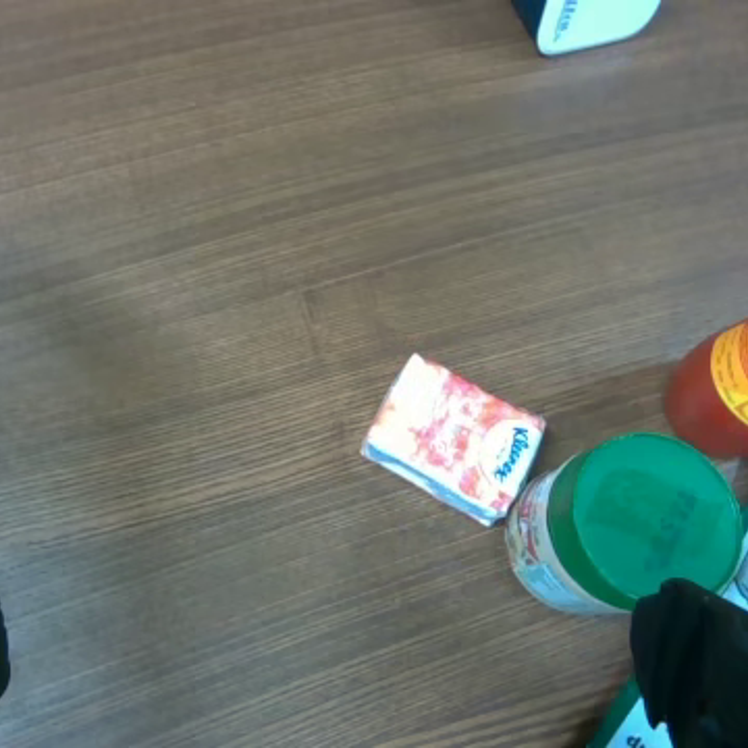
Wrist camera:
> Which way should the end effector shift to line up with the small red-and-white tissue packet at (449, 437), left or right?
right
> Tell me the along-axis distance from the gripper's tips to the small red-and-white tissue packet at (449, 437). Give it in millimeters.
approximately 200 mm
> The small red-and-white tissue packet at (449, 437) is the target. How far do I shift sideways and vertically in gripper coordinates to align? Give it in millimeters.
right: 56 mm / down: 92 mm
